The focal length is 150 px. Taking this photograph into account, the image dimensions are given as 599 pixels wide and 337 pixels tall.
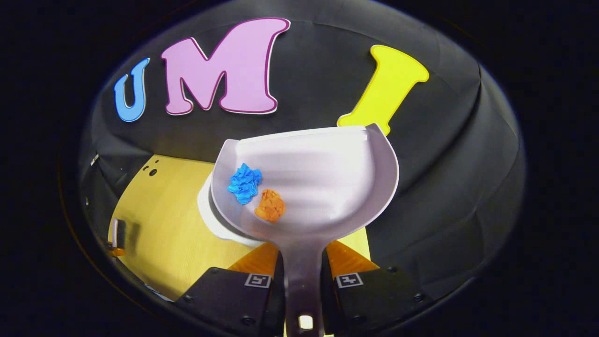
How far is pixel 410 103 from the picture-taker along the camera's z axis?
0.848ft

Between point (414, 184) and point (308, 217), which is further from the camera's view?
point (414, 184)

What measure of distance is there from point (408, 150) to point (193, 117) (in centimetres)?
67.0

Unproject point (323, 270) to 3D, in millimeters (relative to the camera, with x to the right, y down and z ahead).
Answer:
(15, 74, 78)

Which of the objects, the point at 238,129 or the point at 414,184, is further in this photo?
the point at 414,184

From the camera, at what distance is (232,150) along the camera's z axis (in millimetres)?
180

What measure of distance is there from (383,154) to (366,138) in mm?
34

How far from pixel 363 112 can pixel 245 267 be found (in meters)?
0.381

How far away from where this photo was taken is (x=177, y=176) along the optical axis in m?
0.444

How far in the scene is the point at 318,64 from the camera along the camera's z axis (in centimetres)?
22.4

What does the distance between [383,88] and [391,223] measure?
69.7 centimetres

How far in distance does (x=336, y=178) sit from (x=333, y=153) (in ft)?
0.105

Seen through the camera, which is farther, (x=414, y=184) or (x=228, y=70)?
(x=414, y=184)

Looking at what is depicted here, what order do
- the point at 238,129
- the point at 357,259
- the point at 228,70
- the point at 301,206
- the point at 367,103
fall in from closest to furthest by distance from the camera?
the point at 357,259, the point at 301,206, the point at 228,70, the point at 367,103, the point at 238,129

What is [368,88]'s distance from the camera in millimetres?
254

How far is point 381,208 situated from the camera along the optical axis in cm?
10.8

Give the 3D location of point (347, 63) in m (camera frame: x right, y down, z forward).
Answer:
(0.096, -0.248, 0.214)

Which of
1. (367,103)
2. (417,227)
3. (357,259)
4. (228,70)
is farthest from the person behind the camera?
(417,227)

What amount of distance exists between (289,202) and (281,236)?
0.044m

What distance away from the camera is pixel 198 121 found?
336 millimetres

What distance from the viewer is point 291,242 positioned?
113 mm

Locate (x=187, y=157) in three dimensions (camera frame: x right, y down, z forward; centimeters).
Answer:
(-46.9, -7.0, 49.2)

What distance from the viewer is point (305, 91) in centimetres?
27.8
